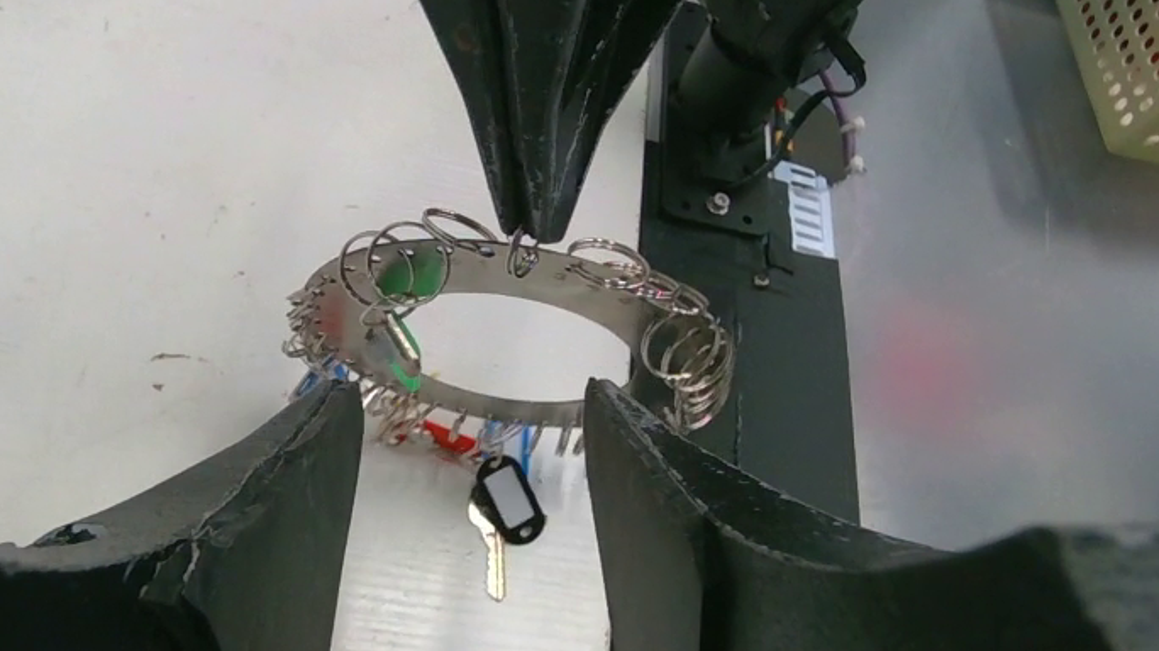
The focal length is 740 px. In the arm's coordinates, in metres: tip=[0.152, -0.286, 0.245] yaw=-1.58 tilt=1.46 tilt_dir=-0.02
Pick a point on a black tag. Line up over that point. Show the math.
Black tag: at (505, 497)
Going straight down, the gripper lands at: (443, 614)
Offset right in the picture ~ 0.027 m
Offset up in the picture ~ 0.048 m
Picture right, in the arm's axes = (cos(yaw), sin(yaw)) = (cos(-1.58), sin(-1.58)) = (-0.009, -1.000)
Picture up, in the arm's axes = (-sin(yaw), cos(yaw)) = (1.000, -0.009)
Move = offset right * picture right + offset up * picture up = 0.027 * (-0.009, -1.000) + 0.048 * (1.000, -0.009) = (0.048, -0.027) m
Goal = tip + move = (0.152, -0.286) + (0.048, -0.027) = (0.200, -0.313) m
Length of the move = sqrt(0.048**2 + (-0.027)**2) = 0.055 m
Lined up to begin with (within 0.02 m)? 0.055 >= 0.02, so no
